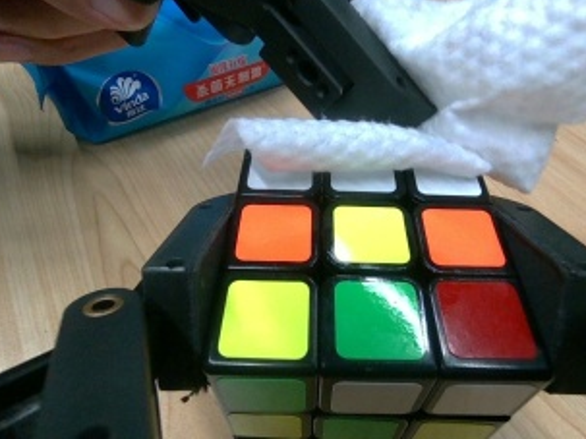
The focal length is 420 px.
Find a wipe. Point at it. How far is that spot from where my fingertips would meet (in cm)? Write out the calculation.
Where the fingertips would meet: pixel (349, 231), depth ~ 11.2 cm
Wipe: pixel (515, 55), depth ~ 8.8 cm
Ahead = object depth - fingertip depth = 8.8 - 11.2 = -2.4 cm
Right of the fingertips ~ 3.3 cm
Down from the fingertips ~ -3.9 cm
Distance = sqrt(ahead**2 + right**2 + down**2) = sqrt((-2.4)**2 + 3.3**2 + (-3.9)**2) = 5.6 cm
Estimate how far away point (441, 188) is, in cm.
9.0
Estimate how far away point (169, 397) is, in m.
0.159
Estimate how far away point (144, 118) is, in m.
0.243
